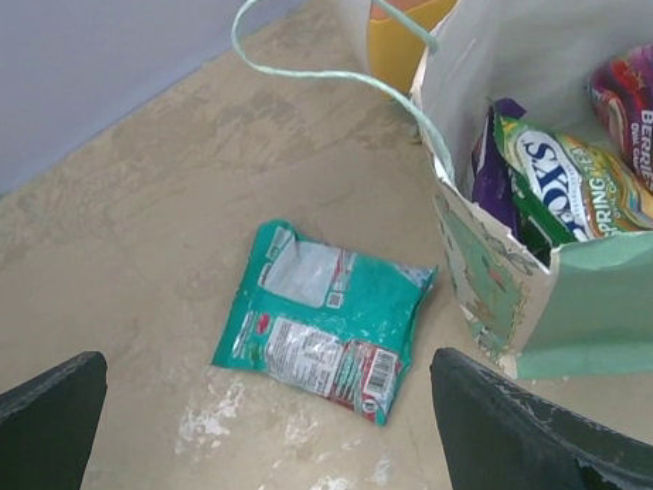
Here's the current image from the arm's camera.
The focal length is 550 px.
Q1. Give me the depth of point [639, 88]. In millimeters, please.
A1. 342 mm

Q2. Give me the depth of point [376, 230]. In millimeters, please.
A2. 498 mm

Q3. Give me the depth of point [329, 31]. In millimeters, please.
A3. 601 mm

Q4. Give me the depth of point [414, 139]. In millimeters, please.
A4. 529 mm

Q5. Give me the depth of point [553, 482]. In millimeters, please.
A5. 80 mm

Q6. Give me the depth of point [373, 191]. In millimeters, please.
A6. 514 mm

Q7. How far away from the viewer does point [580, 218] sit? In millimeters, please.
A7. 338 mm

